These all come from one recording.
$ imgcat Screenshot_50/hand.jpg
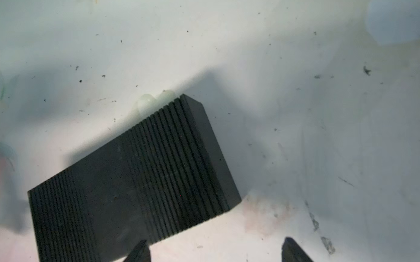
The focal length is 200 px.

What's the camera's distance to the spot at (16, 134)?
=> 0.210 m.
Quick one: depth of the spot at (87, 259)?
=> 0.129 m.
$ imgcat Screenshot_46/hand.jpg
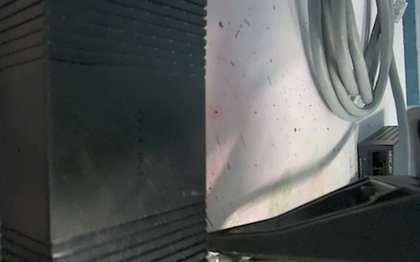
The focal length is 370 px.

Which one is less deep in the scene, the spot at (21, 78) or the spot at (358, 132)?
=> The spot at (21, 78).
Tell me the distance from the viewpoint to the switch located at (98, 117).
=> 0.092 m.
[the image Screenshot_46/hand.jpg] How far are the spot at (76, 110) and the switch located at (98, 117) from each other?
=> 0.008 m.
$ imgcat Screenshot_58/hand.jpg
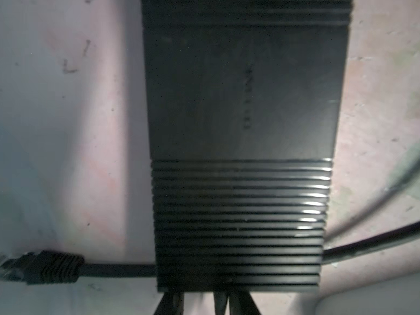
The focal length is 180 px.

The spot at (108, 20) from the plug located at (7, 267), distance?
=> 0.127 m.
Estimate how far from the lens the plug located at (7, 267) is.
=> 0.089 m.
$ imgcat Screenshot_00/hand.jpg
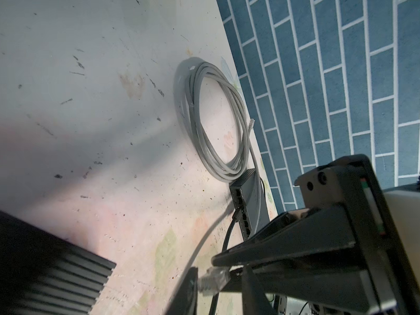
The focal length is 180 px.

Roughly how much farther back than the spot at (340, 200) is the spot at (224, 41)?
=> 0.306 m.
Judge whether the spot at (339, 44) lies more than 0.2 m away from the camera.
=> Yes.
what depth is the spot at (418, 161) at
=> 0.387 m.
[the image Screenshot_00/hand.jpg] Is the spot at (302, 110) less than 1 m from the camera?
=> Yes.
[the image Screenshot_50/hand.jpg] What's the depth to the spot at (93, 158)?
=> 0.136 m.
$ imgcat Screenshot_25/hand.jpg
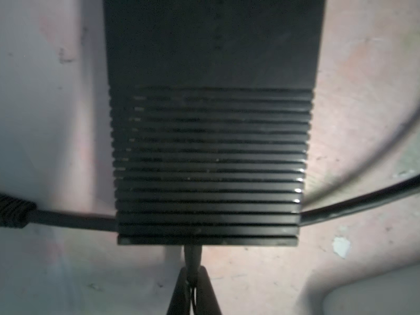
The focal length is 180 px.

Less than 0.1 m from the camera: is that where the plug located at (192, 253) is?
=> Yes.
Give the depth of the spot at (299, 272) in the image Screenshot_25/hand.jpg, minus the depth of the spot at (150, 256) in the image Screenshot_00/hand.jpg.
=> -0.068 m.
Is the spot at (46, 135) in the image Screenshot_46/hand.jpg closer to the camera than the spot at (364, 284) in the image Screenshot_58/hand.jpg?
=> Yes.
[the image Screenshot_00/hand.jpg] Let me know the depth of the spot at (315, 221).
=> 0.093 m.
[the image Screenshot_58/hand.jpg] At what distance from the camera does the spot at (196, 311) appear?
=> 0.101 m.
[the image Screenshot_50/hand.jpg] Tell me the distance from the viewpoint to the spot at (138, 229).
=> 0.118 m.
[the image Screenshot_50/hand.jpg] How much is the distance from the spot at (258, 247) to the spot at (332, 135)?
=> 0.075 m.
